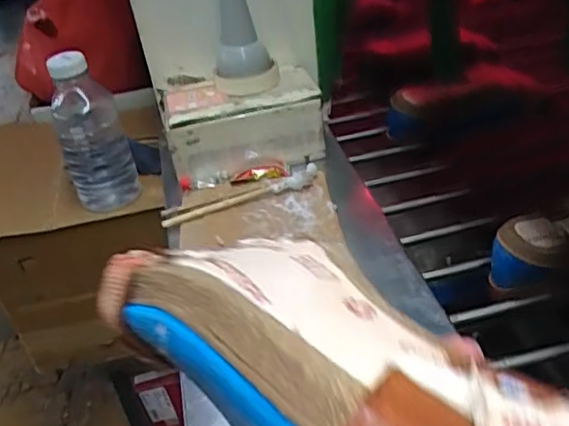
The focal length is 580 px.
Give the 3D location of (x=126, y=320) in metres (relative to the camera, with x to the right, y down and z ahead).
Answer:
(-0.054, 0.037, 0.200)

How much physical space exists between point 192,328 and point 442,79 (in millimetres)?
714

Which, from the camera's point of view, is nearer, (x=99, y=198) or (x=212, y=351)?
(x=212, y=351)

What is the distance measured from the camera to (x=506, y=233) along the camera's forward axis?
570 millimetres

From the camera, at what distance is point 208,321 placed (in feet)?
0.55

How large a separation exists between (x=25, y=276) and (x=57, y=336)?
14.1 cm

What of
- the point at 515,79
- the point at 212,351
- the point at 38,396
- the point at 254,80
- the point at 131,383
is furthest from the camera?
the point at 38,396

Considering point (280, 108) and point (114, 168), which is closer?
point (280, 108)

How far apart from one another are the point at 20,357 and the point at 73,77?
1162 mm

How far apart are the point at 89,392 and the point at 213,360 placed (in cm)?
156.3

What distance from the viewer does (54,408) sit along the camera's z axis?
1.45 metres

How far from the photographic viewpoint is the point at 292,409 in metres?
0.14

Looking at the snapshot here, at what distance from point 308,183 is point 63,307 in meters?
0.48

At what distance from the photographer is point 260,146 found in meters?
0.72

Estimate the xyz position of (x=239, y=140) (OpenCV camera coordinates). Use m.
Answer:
(-0.054, -0.089, 0.710)

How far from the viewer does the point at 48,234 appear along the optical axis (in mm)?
871

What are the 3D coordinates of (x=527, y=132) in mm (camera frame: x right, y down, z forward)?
(381, -127, 916)

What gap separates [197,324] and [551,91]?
0.86 m

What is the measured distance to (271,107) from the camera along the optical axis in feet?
2.29

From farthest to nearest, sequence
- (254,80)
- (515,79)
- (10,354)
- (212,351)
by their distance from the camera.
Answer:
1. (10,354)
2. (515,79)
3. (254,80)
4. (212,351)

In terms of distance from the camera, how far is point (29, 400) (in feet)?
4.86

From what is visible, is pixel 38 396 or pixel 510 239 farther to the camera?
pixel 38 396

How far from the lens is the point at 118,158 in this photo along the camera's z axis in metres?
0.87
